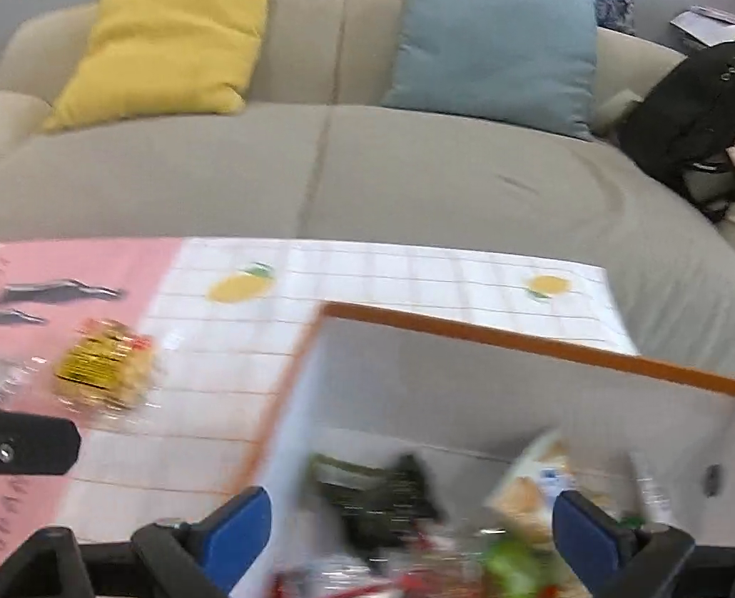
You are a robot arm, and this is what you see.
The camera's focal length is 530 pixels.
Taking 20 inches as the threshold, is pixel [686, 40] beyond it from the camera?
yes
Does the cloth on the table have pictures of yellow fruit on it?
Yes, the cloth has yellow fruit with green leaves printed on it.
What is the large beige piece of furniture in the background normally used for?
It is normally used for sitting or lounging on.
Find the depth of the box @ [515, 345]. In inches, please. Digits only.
12.4
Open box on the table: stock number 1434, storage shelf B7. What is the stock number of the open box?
Stock number 1434.
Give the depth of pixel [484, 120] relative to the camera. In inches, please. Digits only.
41.9
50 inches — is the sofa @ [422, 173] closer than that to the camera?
yes
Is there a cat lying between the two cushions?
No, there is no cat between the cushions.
